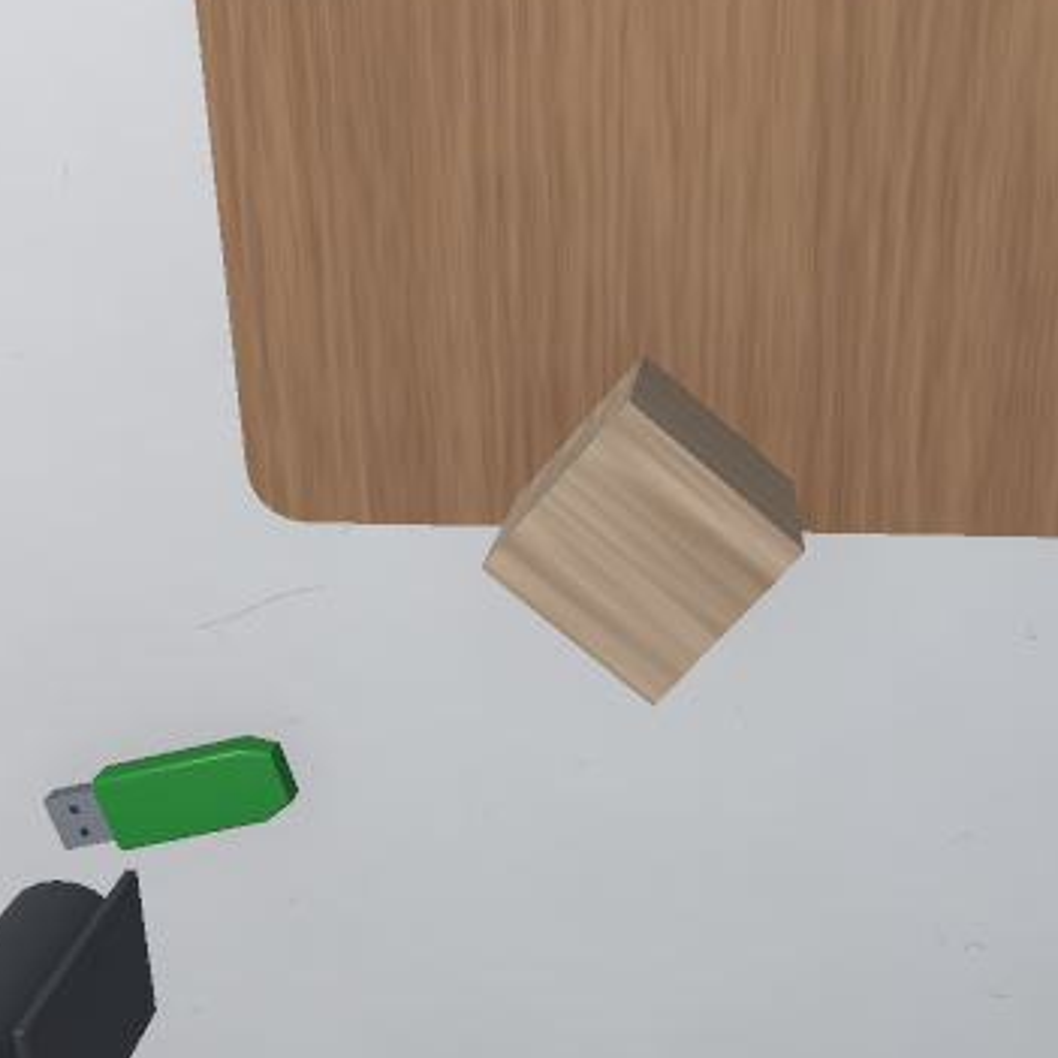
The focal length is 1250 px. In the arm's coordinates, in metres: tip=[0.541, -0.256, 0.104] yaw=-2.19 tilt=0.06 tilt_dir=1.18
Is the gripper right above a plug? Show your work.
Plug: at (176, 794)
Going straight down, the gripper lands at: (683, 591)
Gap right in the picture ≈ -0.101 m
Gap up in the picture ≈ -0.058 m
Picture right, in the arm's axes = (cos(yaw), sin(yaw)) = (cos(-2.19), sin(-2.19)) = (-0.580, -0.814)
Picture up, in the arm's axes = (-sin(yaw), cos(yaw)) = (0.814, -0.580)
Move = gap right · picture right + gap up · picture up = -0.101 · (-0.580, -0.814) + (-0.058) · (0.814, -0.580) = (0.011, 0.116) m
Goal = tip + move = (0.541, -0.256) + (0.011, 0.116) = (0.552, -0.140) m
Distance to move = √(0.011² + 0.116²) = 0.117 m
Lined up (within 0.02 m)? 0.117 ≥ 0.02, so no
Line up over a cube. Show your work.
Cube: at (649, 532)
Going straight down, the gripper lands at: (683, 591)
Gap right in the picture ≈ -0.005 m
Gap up in the picture ≈ 0.010 m
Picture right, in the arm's axes = (cos(yaw), sin(yaw)) = (cos(-2.19), sin(-2.19)) = (-0.580, -0.814)
Picture up, in the arm's axes = (-sin(yaw), cos(yaw)) = (0.814, -0.580)
Move = gap right · picture right + gap up · picture up = -0.005 · (-0.580, -0.814) + 0.010 · (0.814, -0.580) = (0.011, -0.002) m
Goal = tip + move = (0.541, -0.256) + (0.011, -0.002) = (0.552, -0.258) m
Distance to move = √(0.011² + (-0.002)²) = 0.011 m
Already lined up (within 0.02 m)? 0.011 < 0.02, so yes
